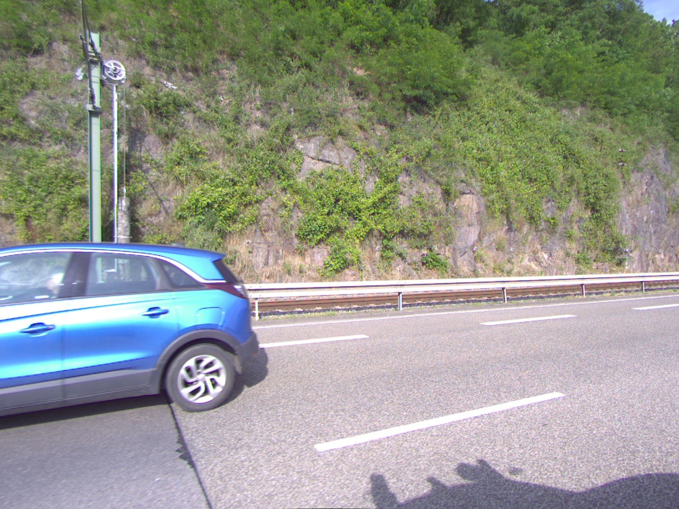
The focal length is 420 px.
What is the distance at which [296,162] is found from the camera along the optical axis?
691 inches

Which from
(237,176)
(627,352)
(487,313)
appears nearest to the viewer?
(627,352)

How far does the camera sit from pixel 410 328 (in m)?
7.86

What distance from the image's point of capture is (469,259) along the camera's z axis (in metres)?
21.2

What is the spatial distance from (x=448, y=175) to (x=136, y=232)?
1359 centimetres

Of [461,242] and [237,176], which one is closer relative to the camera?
[237,176]

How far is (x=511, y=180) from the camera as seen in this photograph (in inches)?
874

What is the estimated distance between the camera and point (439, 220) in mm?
19988

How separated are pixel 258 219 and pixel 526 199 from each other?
16285 millimetres

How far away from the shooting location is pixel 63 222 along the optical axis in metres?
12.8

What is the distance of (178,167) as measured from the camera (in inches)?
573

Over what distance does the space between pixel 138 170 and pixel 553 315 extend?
13.5 m

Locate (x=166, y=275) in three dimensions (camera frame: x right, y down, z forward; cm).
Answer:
(-178, 21, 427)

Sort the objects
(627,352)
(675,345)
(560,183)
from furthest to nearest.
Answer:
(560,183), (675,345), (627,352)

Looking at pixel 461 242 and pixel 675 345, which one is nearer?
pixel 675 345

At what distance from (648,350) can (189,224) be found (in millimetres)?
12972

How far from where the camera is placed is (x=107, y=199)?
13.8 meters

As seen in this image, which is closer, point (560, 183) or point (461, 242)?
point (461, 242)

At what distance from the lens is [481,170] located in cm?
2263

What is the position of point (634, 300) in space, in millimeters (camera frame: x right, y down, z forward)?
(8492, 1277, 12173)

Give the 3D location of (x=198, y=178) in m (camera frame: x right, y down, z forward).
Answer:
(-4.85, -2.50, 14.33)

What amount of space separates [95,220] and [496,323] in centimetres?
1169

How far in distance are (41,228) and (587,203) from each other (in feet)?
97.7
